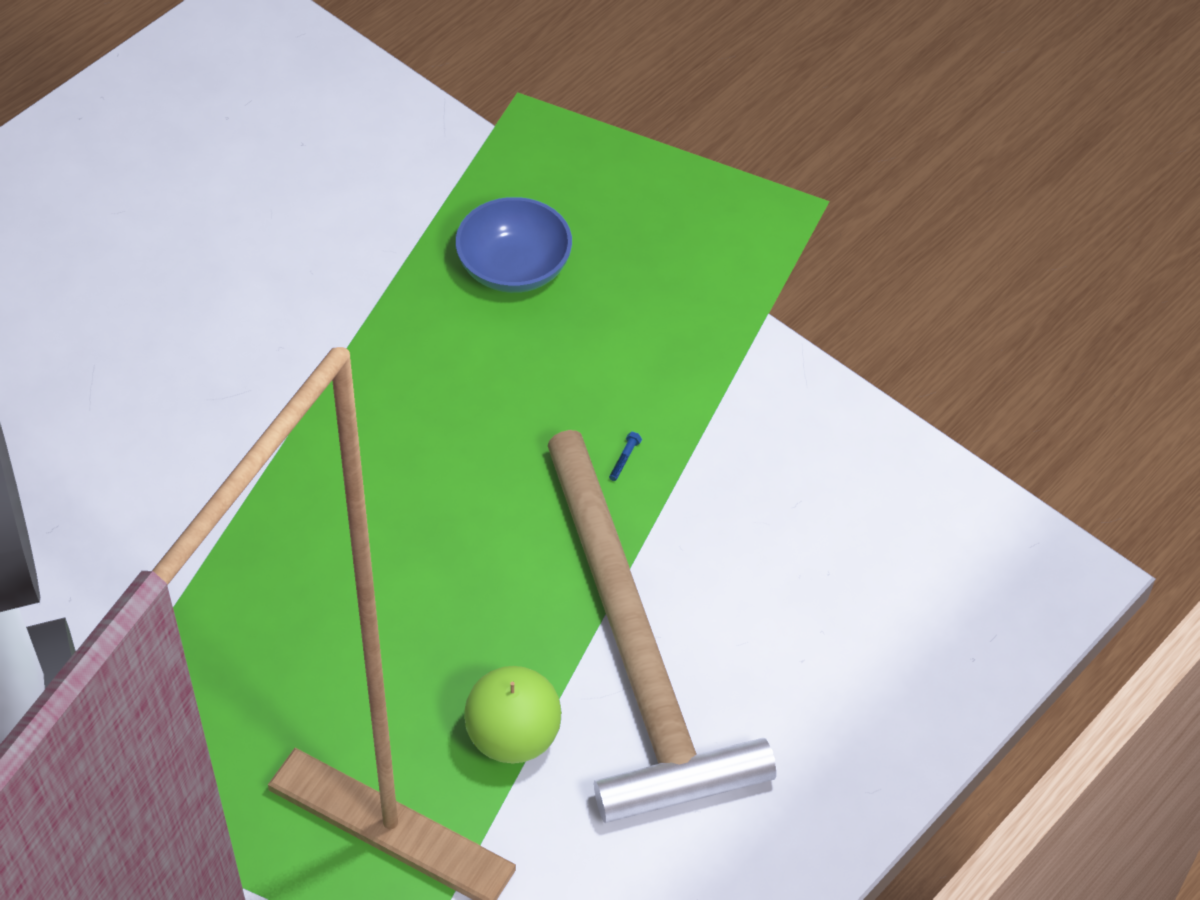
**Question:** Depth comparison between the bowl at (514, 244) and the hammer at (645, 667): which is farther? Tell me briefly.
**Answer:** The bowl.

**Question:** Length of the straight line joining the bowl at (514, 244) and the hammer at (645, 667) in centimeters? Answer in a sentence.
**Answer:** It comes to 38 cm.

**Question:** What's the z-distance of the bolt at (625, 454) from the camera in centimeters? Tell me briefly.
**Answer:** Looks like 165 cm.

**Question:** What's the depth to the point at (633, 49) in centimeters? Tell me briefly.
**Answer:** Maybe 310 cm.

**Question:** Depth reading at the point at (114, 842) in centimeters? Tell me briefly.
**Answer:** Roughly 108 cm from the viewpoint.

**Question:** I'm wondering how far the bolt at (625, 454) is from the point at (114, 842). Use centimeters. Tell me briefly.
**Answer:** approx 63 cm

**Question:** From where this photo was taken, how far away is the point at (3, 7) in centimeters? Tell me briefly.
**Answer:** Roughly 313 cm.

